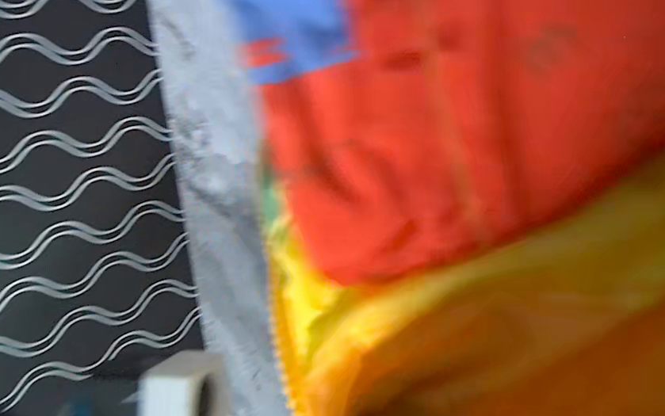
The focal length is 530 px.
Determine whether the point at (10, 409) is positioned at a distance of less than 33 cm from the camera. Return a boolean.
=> False
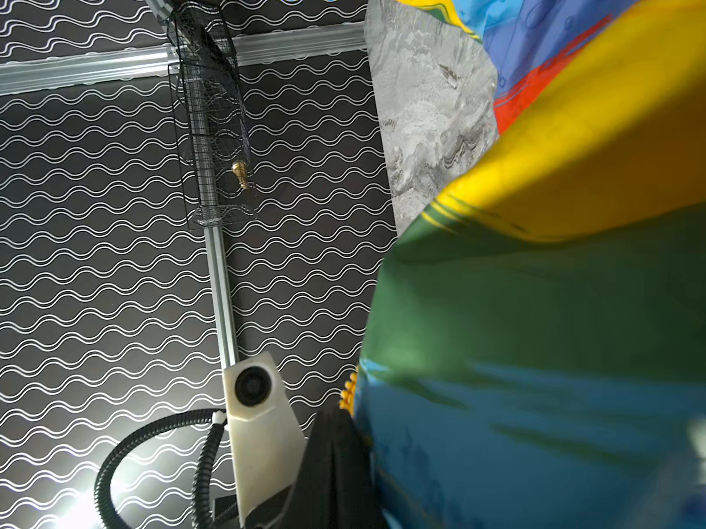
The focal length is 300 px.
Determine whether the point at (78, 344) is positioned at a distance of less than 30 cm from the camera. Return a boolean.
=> False
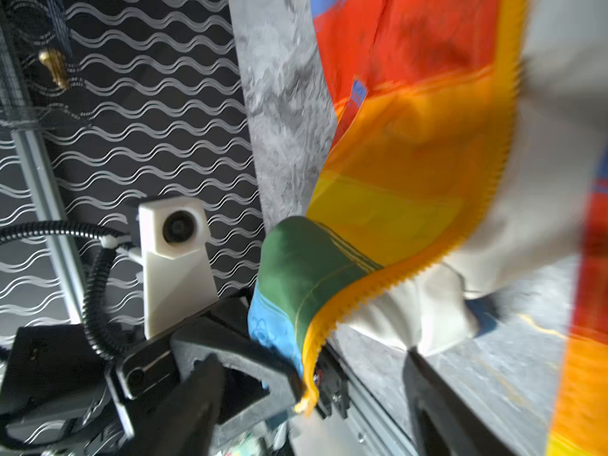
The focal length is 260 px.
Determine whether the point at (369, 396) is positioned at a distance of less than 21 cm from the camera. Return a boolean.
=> False
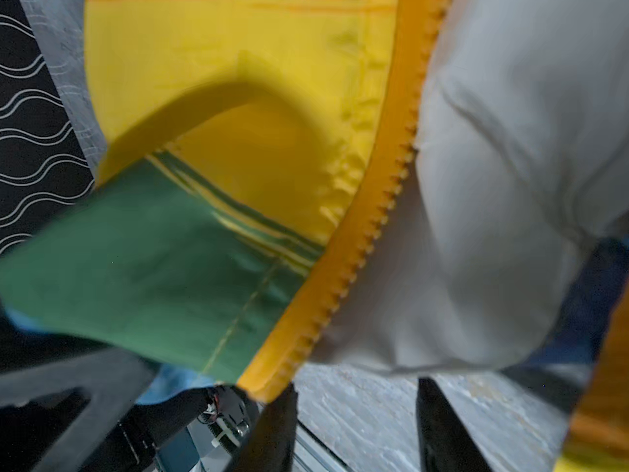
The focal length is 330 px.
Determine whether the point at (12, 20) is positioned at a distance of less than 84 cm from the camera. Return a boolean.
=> True
